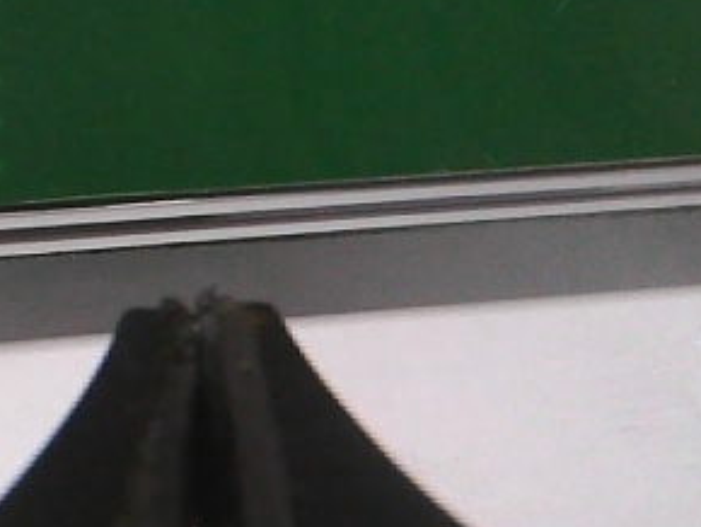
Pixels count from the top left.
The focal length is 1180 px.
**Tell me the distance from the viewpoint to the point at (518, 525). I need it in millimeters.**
350

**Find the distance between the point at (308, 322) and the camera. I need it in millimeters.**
372

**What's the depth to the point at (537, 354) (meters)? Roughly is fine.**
0.38

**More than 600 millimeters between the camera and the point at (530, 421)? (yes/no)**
no

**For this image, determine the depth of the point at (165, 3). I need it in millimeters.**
339

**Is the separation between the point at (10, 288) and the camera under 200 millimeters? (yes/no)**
no

